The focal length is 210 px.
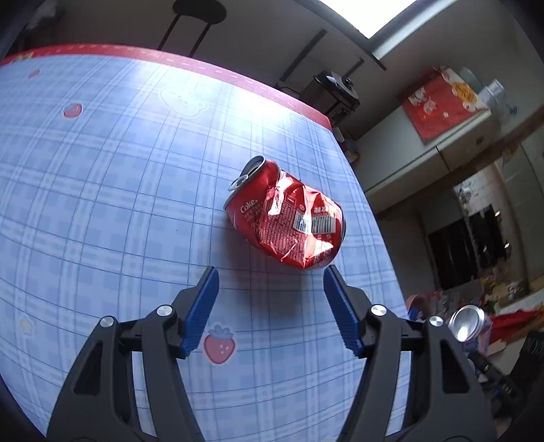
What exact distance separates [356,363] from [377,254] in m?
0.138

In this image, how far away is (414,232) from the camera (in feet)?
7.781

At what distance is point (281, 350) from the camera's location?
147 mm

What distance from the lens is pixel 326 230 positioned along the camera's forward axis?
155mm

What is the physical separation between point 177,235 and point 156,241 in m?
0.017

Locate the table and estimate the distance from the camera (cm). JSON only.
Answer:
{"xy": [102, 190], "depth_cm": 12.1}

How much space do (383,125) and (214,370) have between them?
1645mm

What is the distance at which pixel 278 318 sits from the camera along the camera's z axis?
0.159m

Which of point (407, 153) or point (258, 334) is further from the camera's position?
point (407, 153)

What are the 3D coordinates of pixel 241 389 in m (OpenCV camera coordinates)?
(-0.023, 0.129, 0.116)

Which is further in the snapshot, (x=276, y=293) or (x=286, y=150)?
(x=286, y=150)

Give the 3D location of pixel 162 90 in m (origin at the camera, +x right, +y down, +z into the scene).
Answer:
(-0.130, -0.150, 0.188)

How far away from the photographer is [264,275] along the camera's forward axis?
0.555 ft

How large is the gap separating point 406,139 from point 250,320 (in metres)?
1.470

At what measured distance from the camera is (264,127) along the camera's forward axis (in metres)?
0.251

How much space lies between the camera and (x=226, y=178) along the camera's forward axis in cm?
18.9

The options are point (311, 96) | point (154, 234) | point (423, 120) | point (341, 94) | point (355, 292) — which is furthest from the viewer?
point (423, 120)

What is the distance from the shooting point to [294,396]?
0.430 ft
